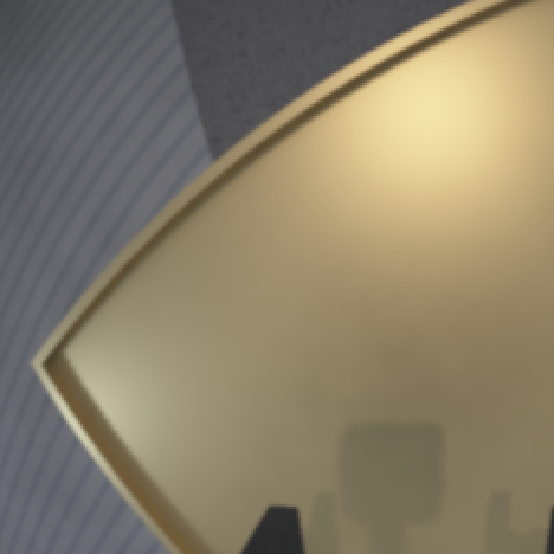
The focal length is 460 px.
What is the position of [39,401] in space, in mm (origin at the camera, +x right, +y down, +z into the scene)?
(-122, 51, 204)

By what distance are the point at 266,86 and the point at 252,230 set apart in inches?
2.20

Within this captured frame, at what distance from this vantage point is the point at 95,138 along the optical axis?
189 mm

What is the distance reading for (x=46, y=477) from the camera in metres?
0.207

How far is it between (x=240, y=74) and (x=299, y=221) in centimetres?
6.6

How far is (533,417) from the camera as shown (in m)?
0.136

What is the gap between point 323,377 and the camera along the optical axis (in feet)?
0.519

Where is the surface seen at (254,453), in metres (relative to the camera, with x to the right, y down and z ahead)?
(-0.011, 0.066, 0.167)

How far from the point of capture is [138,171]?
0.182 m

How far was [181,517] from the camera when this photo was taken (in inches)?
7.05

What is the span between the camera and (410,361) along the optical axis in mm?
149

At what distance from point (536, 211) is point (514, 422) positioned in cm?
7.6

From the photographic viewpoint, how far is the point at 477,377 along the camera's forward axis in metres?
0.143
